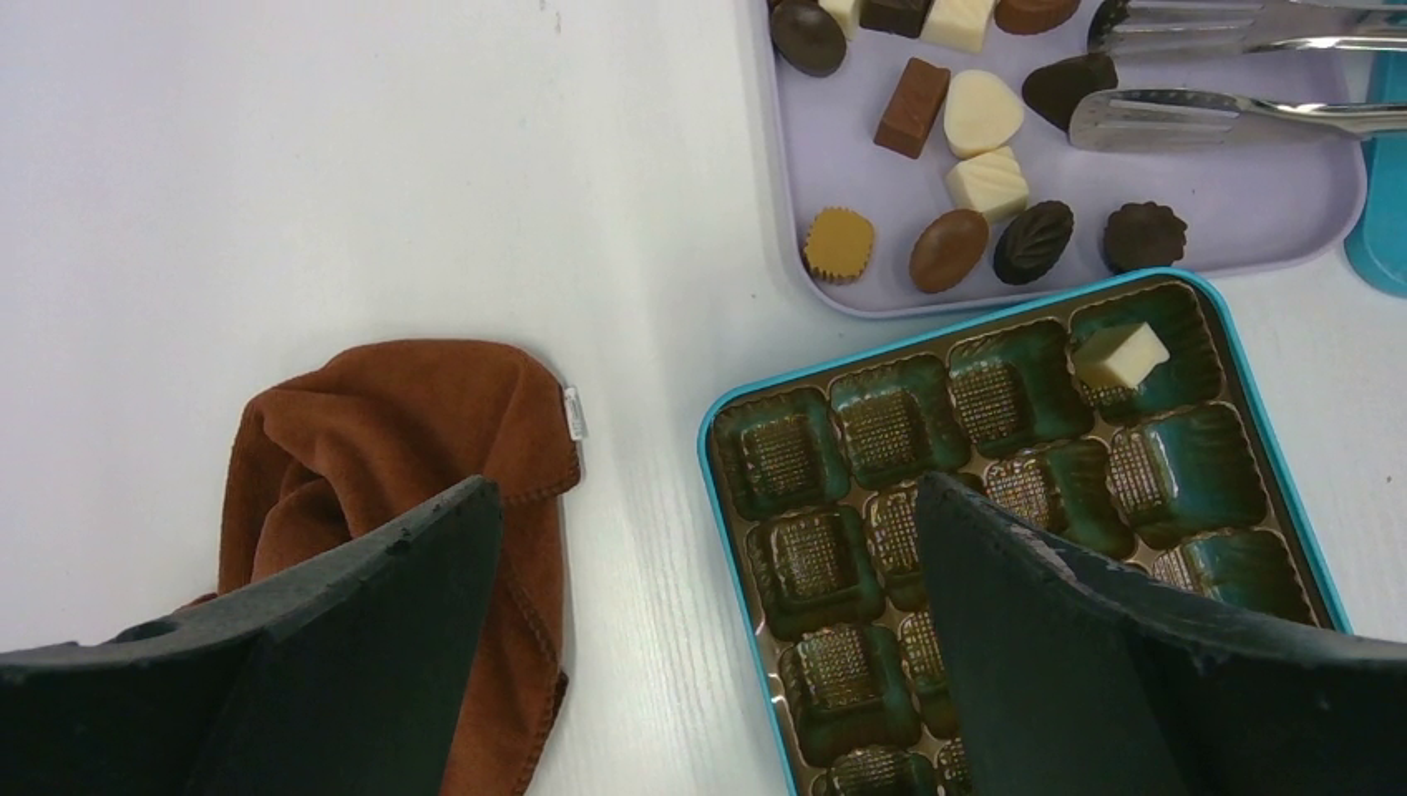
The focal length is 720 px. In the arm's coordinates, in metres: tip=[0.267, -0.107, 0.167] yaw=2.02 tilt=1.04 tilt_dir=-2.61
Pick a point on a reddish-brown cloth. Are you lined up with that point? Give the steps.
Reddish-brown cloth: pixel (422, 413)
Going straight down, the gripper lands at: (757, 498)
Offset right in the picture: about -0.149 m
Offset up in the picture: about 0.039 m
Picture right, in the arm's axes = (cos(yaw), sin(yaw)) = (cos(2.02), sin(2.02)) = (-0.434, 0.901)
Picture up, in the arm's axes = (-sin(yaw), cos(yaw)) = (-0.901, -0.434)
Move = offset right * picture right + offset up * picture up = -0.149 * (-0.434, 0.901) + 0.039 * (-0.901, -0.434) = (0.030, -0.151) m
Target = tip + move = (0.267, -0.107) + (0.030, -0.151) = (0.297, -0.258) m
Distance to move = sqrt(0.030^2 + (-0.151)^2) = 0.154 m
Lined up (within 0.02 m)? 0.154 >= 0.02, so no
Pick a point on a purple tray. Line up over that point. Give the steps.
Purple tray: pixel (1268, 199)
Going straight down, the gripper lands at: (757, 498)
Offset right in the picture: about 0.208 m
Offset up in the picture: about 0.115 m
Picture right, in the arm's axes = (cos(yaw), sin(yaw)) = (cos(2.02), sin(2.02)) = (-0.434, 0.901)
Picture up, in the arm's axes = (-sin(yaw), cos(yaw)) = (-0.901, -0.434)
Move = offset right * picture right + offset up * picture up = 0.208 * (-0.434, 0.901) + 0.115 * (-0.901, -0.434) = (-0.194, 0.137) m
Target = tip + move = (0.267, -0.107) + (-0.194, 0.137) = (0.073, 0.030) m
Distance to move = sqrt((-0.194)^2 + 0.137^2) = 0.237 m
Lined up to begin with (within 0.02 m)? 0.237 >= 0.02, so no
